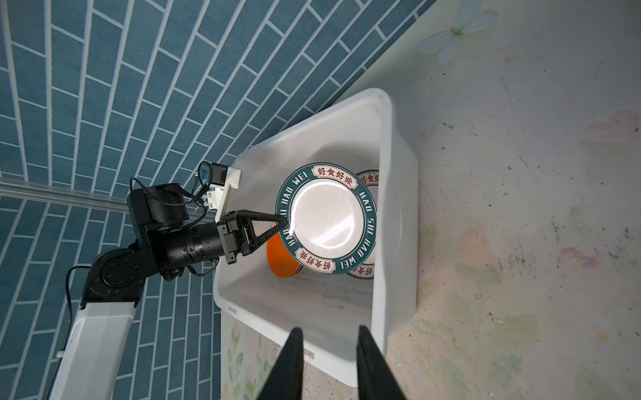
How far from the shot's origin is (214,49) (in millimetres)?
415

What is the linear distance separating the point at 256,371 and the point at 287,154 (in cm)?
51.7

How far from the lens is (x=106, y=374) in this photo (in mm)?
273

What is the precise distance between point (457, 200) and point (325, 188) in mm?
197

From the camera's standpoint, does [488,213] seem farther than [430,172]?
No

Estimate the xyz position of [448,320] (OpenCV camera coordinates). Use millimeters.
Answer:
(167, 142, 307)

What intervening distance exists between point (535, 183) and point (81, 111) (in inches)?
31.19

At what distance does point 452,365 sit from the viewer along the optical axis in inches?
11.62

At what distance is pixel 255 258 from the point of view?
545 millimetres

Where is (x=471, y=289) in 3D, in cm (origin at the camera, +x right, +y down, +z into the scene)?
(19.1, 9.8, 29.6)

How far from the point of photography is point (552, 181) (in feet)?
0.855

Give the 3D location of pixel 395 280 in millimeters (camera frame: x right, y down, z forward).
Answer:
(77, 74, 251)

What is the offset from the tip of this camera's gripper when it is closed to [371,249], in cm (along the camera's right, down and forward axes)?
(7.2, 0.9, 25.8)

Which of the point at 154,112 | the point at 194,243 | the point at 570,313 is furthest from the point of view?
the point at 154,112

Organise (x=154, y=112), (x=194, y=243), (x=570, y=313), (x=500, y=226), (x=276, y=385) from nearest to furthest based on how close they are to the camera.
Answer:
(x=276, y=385) → (x=570, y=313) → (x=500, y=226) → (x=194, y=243) → (x=154, y=112)

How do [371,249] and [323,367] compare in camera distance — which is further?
[371,249]

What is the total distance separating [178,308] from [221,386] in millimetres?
265

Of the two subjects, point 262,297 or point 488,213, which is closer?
point 488,213

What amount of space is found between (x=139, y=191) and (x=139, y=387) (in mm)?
606

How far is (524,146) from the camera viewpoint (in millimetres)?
284

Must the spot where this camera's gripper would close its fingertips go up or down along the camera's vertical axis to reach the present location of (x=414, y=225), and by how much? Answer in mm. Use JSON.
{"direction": "up", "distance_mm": 29}

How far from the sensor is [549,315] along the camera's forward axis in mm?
244

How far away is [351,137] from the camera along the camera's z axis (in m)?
0.376

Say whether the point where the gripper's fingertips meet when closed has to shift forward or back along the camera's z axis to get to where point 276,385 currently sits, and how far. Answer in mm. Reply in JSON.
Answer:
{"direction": "back", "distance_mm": 30}

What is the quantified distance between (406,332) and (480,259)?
147mm

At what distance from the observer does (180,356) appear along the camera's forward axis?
696 mm

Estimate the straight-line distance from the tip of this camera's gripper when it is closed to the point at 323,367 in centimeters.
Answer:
19.8
